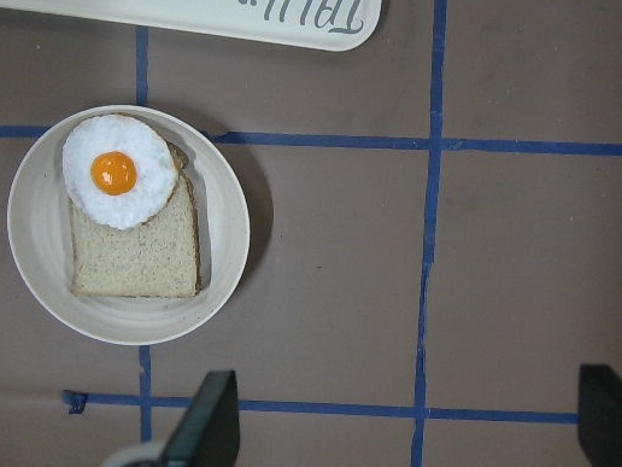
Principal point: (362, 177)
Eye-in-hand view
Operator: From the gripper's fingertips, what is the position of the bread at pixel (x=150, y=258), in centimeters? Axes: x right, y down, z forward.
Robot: (-18.8, 1.0, 30.3)
